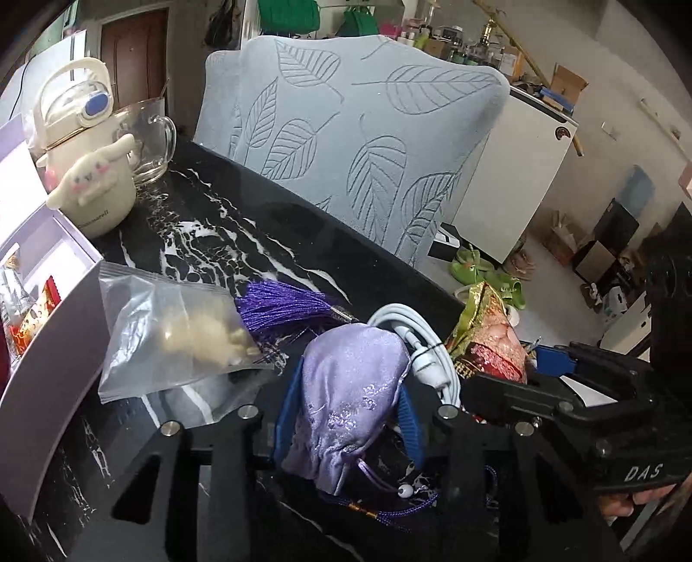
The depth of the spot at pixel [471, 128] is 24 cm.
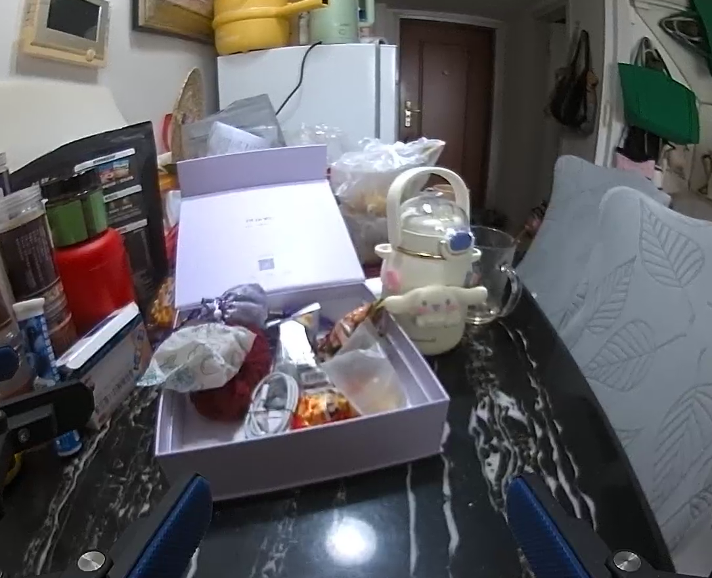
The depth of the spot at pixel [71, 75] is 53 cm.
